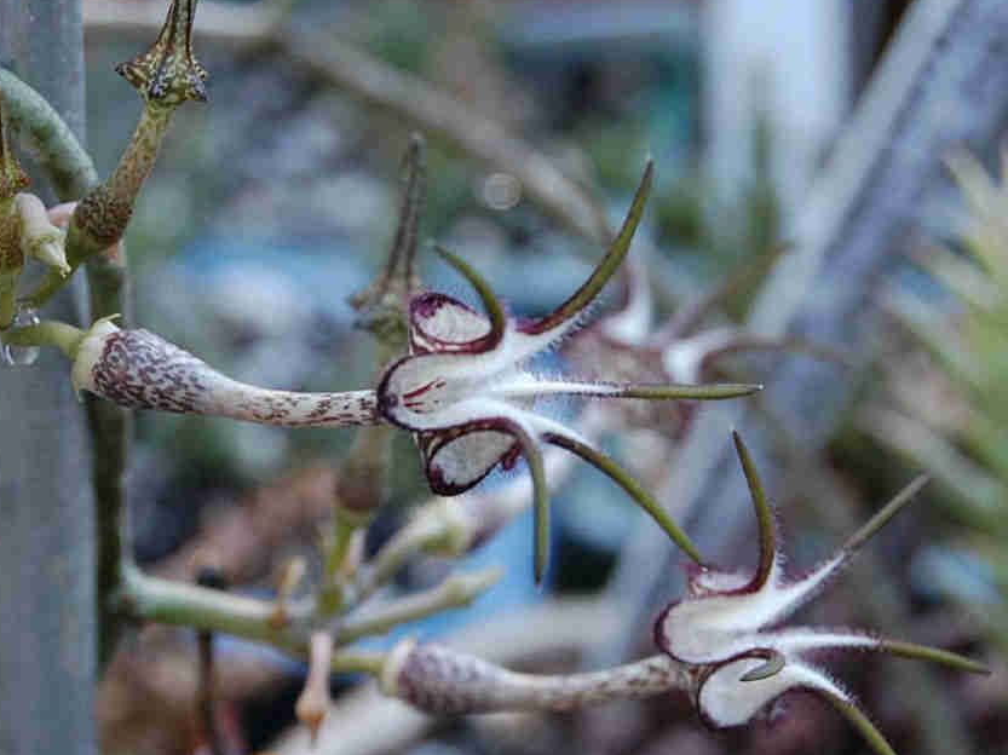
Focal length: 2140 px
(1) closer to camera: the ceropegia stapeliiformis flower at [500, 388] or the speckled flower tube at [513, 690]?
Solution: the ceropegia stapeliiformis flower
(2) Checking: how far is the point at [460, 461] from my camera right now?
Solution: about 18 cm
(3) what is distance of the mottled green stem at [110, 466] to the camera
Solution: about 22 cm
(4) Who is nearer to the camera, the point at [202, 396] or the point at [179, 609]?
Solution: the point at [202, 396]
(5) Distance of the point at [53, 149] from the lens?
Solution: about 19 cm
